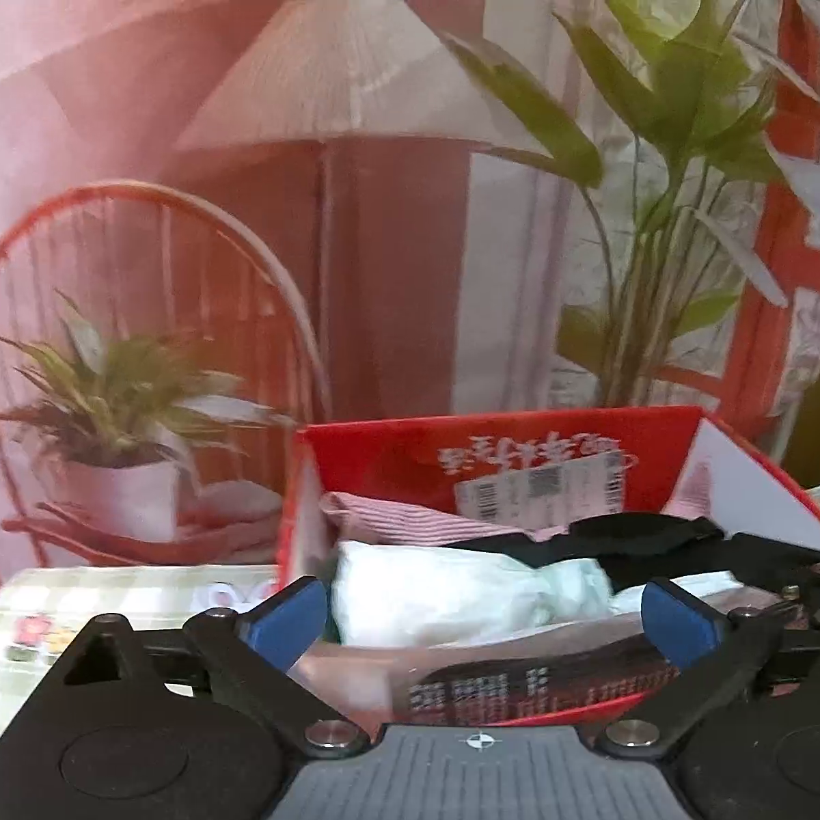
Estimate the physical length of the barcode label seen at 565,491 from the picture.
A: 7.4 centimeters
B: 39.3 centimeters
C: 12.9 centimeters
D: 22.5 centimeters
C
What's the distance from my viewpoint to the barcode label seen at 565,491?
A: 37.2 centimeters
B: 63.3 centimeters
A
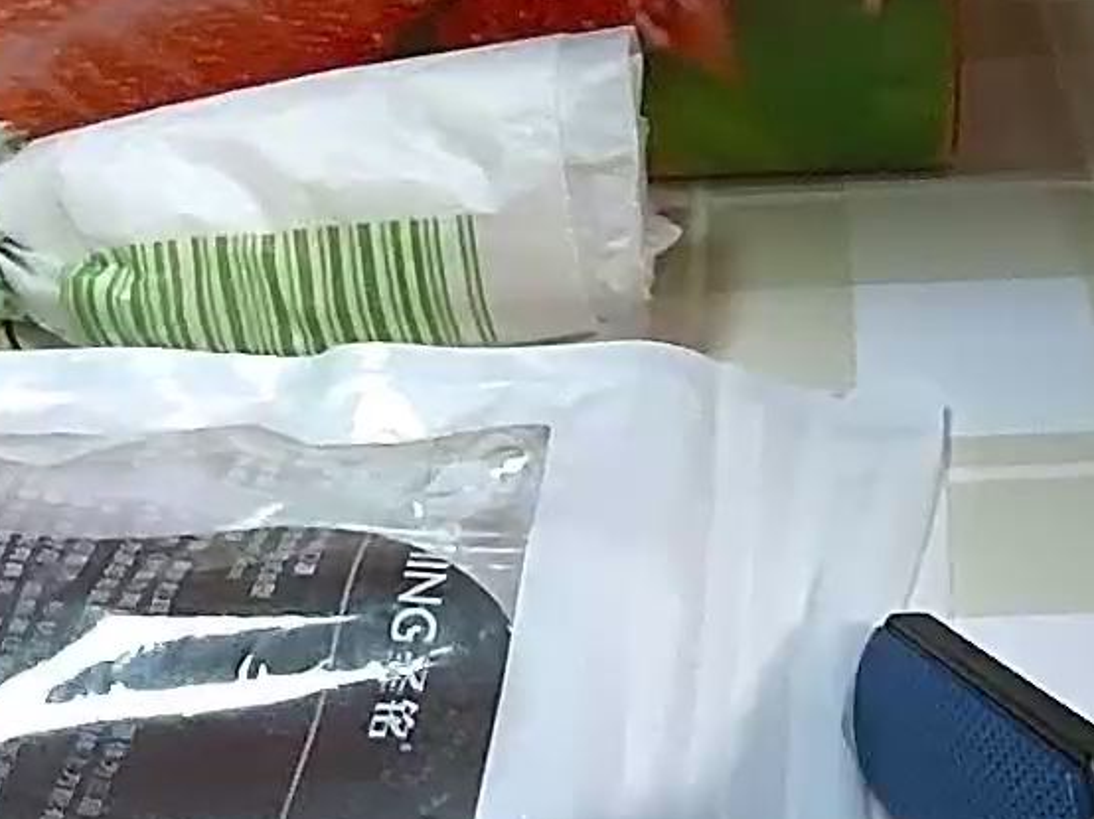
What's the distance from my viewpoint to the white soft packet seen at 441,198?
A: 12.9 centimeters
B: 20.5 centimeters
B
